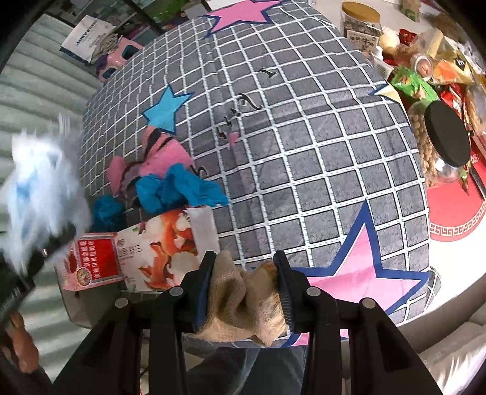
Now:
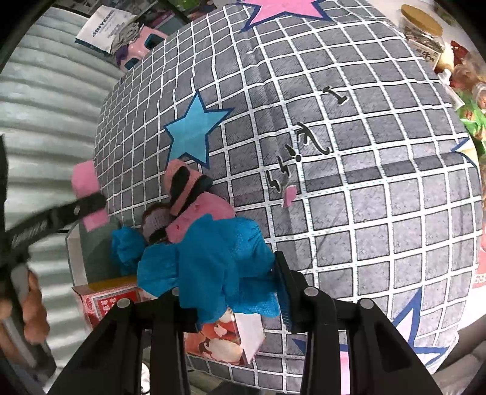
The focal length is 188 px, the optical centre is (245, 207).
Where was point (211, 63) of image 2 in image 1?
[179, 63]
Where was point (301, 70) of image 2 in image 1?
[244, 60]
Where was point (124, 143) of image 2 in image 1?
[107, 132]
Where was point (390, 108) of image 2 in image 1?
[310, 74]
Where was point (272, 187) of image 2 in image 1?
[220, 137]
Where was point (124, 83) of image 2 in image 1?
[106, 85]
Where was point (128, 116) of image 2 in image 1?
[111, 110]
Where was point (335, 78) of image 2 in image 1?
[268, 62]
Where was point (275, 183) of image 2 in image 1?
[222, 134]
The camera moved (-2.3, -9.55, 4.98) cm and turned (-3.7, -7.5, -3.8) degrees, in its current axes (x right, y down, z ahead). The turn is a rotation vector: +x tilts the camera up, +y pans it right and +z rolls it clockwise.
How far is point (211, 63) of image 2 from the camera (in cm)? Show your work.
Match in image 1: (179, 63)
Lens distortion: too large to triangulate
Depth ≈ 24.1 cm
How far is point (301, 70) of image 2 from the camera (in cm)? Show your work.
Match in image 1: (244, 60)
Lens distortion: too large to triangulate
Depth ≈ 18.1 cm
